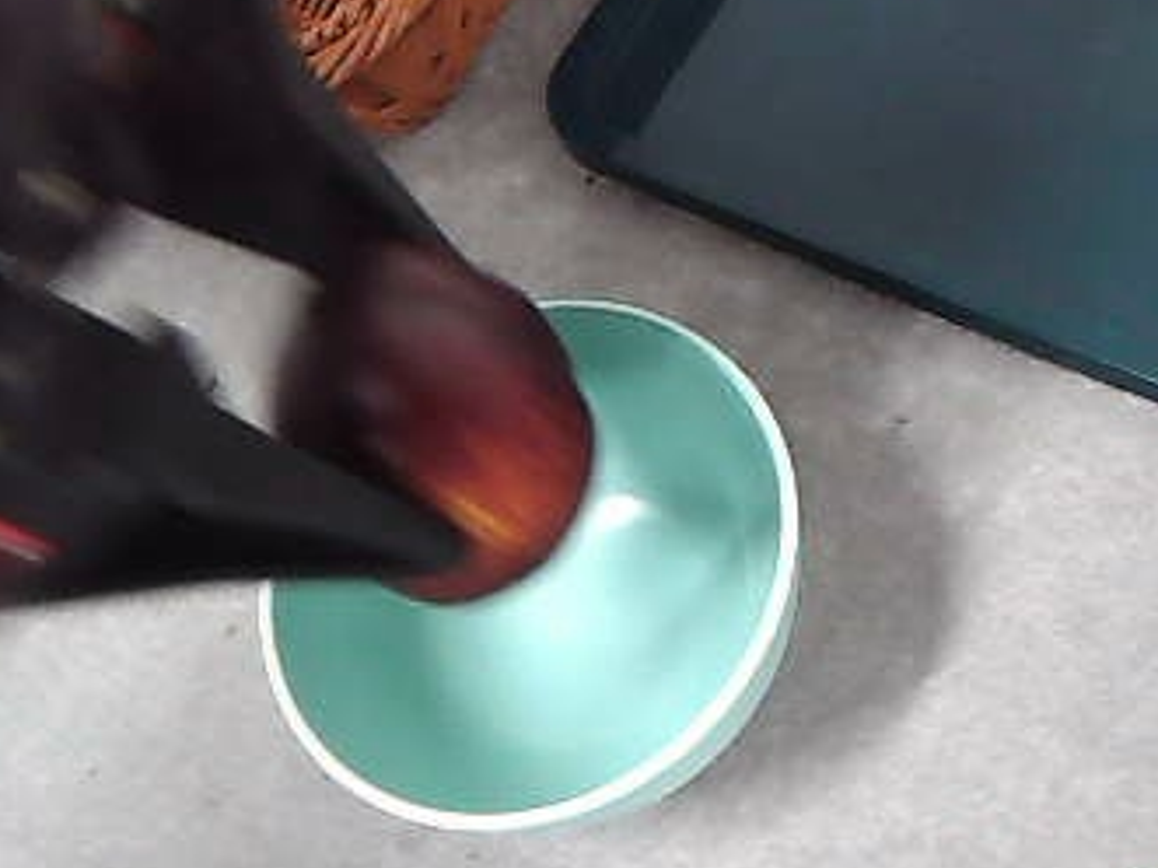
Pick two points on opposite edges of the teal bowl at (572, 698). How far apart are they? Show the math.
Real span ~ 11.6 cm
Opposite edges: (366, 800), (759, 397)
Span in pixels = sqrt((759 - 366)**2 + (800 - 397)**2) = 563 px
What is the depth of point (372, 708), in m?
0.346
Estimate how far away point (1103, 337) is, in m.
0.361
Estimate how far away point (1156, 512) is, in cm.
34.7
